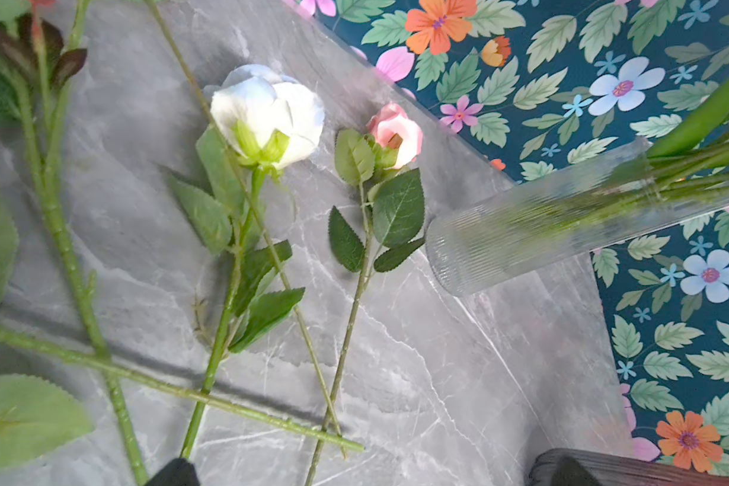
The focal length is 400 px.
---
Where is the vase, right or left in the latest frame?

Right.

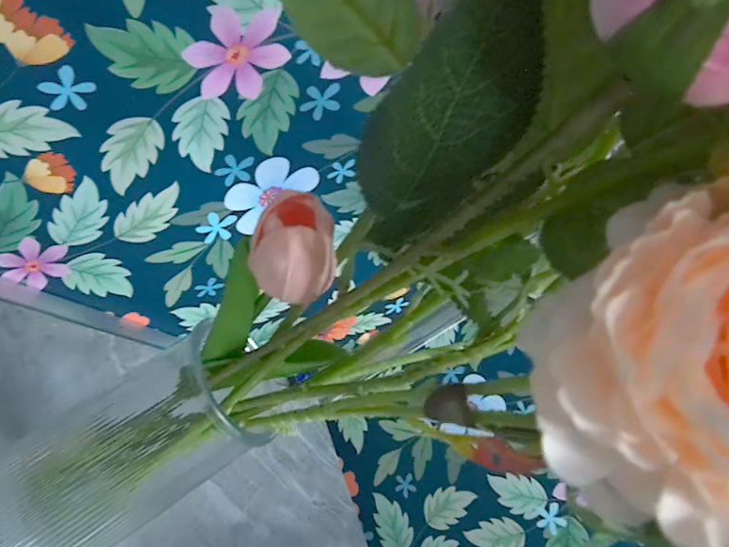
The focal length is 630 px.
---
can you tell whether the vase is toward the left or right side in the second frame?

Left.

